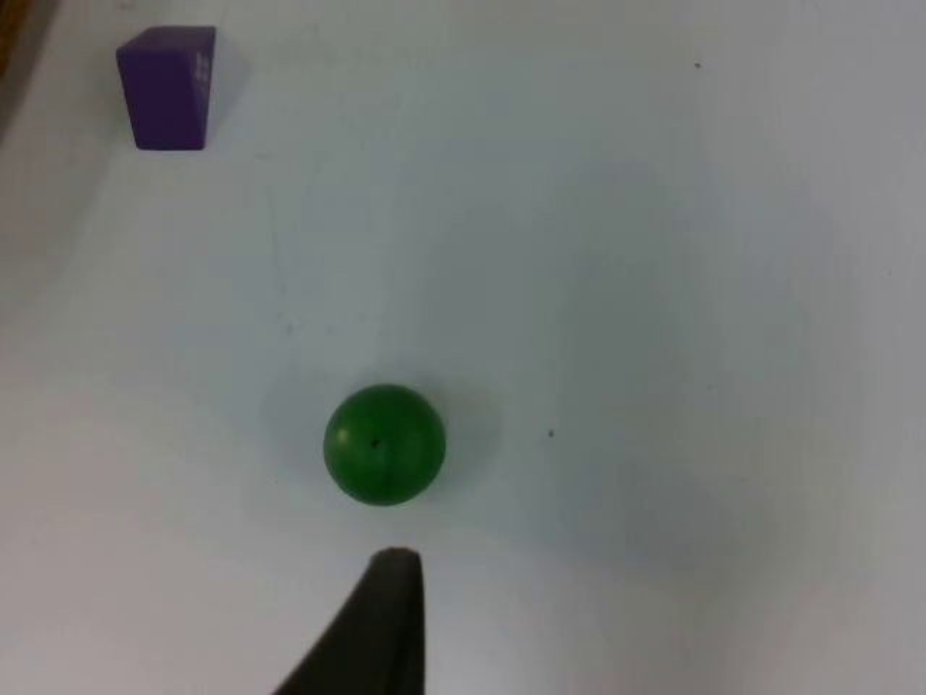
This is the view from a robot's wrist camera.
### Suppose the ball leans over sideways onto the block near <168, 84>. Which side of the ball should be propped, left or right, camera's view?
left

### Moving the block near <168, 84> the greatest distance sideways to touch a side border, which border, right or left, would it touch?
right

